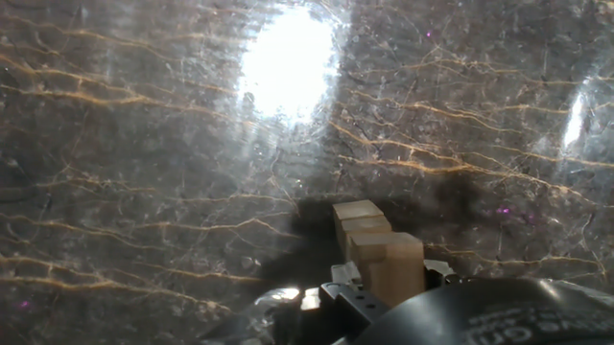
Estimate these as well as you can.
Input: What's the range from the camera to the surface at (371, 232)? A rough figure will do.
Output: 24 cm.
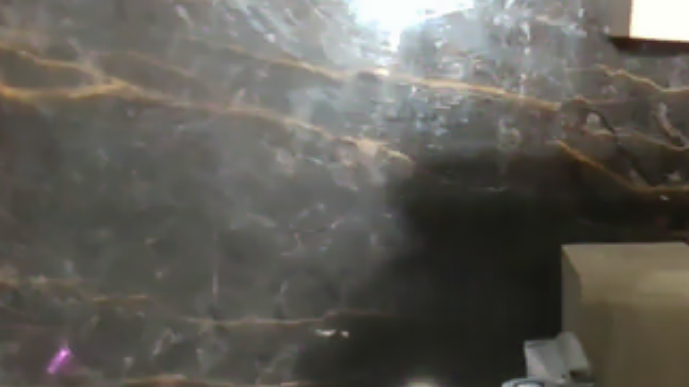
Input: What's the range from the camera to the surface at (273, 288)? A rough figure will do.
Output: 33 cm.
